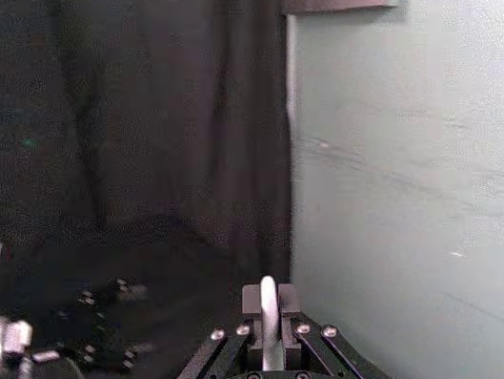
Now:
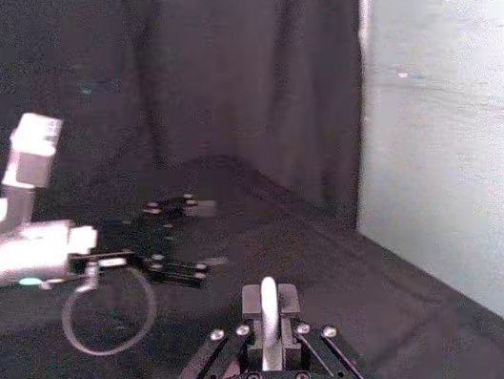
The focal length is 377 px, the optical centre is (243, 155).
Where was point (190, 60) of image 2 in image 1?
[131, 127]
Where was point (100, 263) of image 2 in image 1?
[34, 357]
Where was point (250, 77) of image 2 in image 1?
[189, 142]
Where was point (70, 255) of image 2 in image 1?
[4, 353]
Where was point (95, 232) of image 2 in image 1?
[30, 327]
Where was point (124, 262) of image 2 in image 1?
[57, 355]
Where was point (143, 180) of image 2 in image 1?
[81, 244]
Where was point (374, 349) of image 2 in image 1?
out of view
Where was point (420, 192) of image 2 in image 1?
[343, 249]
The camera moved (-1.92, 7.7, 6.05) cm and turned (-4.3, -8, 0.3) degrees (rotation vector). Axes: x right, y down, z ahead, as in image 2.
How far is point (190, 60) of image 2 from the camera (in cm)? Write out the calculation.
Match in image 1: (131, 127)
Lens distortion: small
Corrected for the turn = (131, 127) rotated by (4.3, 8, -0.3) degrees = (185, 100)
Disparity in y = 100 − 60 = 40 px
Pixels from centre = 100 − 155 = -55 px
Depth = (focal length × move down − pixels from centre × move ahead) ÷ disparity = (377 × 7.7 − (-55) × 6.05) ÷ 40 = (2902.9 − (-332.75)) ÷ 40 = 3235.65 ÷ 40 = 80.9 cm
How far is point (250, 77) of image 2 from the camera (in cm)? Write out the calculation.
Match in image 1: (189, 142)
Lens distortion: small
Corrected for the turn = (189, 142) rotated by (4.3, 8, -0.3) degrees = (242, 114)
Disparity in y = 114 − 77 = 37 px
Pixels from centre = 114 − 155 = -41 px
Depth = (focal length × move down − pixels from centre × move ahead) ÷ disparity = (377 × 7.7 − (-41) × 6.05) ÷ 37 = (2902.9 − (-248.05)) ÷ 37 = 3150.95 ÷ 37 = 85.2 cm
